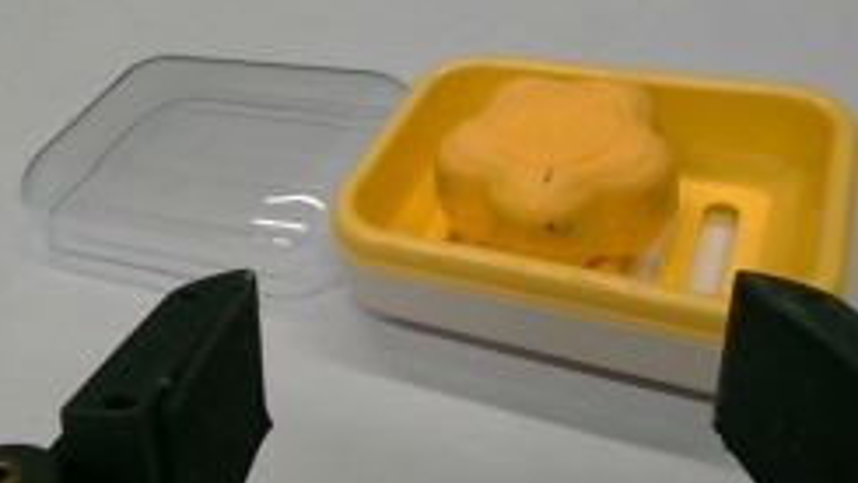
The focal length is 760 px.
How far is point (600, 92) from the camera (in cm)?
20.7
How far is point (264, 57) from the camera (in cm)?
34.0
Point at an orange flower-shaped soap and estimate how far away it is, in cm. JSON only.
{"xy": [558, 162], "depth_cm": 18.8}
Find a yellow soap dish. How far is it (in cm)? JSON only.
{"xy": [782, 204], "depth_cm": 21.7}
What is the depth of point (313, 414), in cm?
20.5
